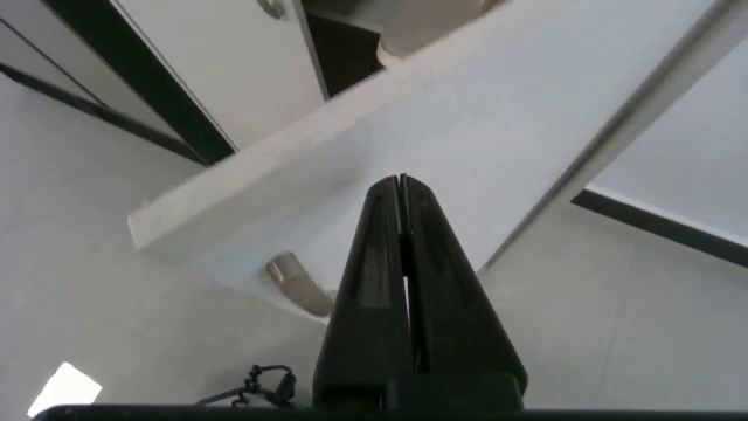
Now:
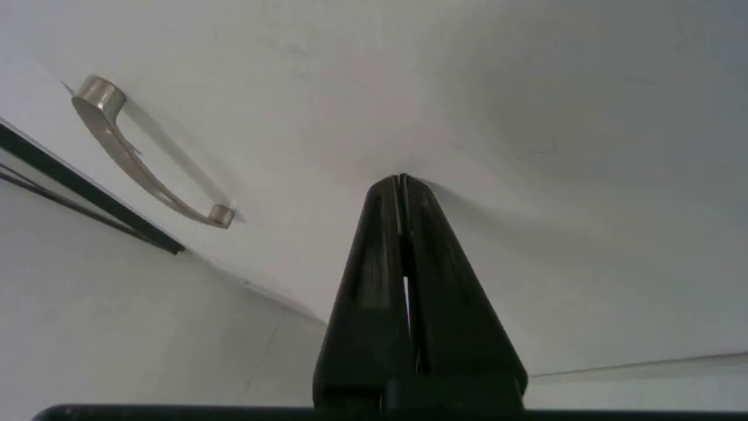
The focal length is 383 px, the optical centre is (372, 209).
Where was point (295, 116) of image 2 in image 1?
out of view
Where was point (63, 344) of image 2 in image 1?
[121, 243]
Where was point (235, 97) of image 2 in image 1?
out of view
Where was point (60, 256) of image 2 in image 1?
[114, 171]
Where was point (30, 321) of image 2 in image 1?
[93, 223]
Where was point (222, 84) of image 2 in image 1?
out of view
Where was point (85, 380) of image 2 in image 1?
[142, 273]
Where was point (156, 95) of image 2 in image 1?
out of view
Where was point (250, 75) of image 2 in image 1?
out of view
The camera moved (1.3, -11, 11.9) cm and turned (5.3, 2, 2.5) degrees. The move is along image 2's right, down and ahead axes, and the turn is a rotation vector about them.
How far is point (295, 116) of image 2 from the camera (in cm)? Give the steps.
Match in image 1: out of view, so can't triangulate
Estimated depth ≈ 18.7 cm
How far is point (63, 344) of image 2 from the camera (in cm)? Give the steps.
Match in image 1: (121, 243)
Lens distortion: small
With the camera's turn undone = (121, 243) rotated by (-5.3, -2, -2.5) degrees = (100, 292)
Shift in y = 292 - 344 = -52 px
Pixels from centre = 292 - 209 = 83 px
Depth = (focal length * move down - pixels from centre * move ahead) / shift = (383 * (-11) - 83 * 11.9) / (-52) = (-4213 - 987.7) / (-52) = -5200.7 / (-52) = 100.0 cm
